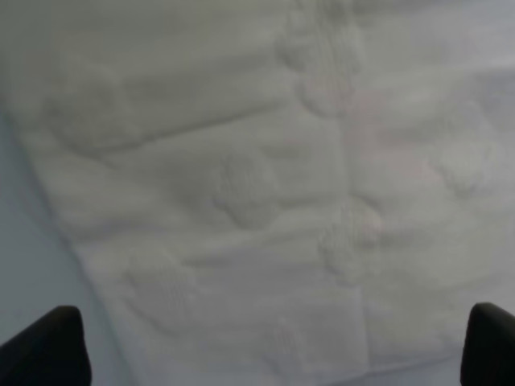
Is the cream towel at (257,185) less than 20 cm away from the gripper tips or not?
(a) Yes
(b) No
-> a
